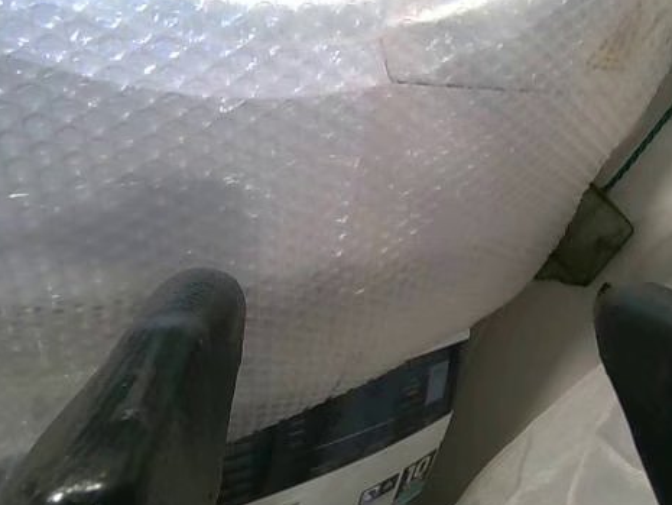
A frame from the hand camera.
* **deeper object, the spot at (312, 501) vs the spot at (75, 197):** the spot at (312, 501)
* **the spot at (549, 223) vs the spot at (357, 243) closest:** the spot at (357, 243)
* **the spot at (126, 414) z-depth:** 0.062 m
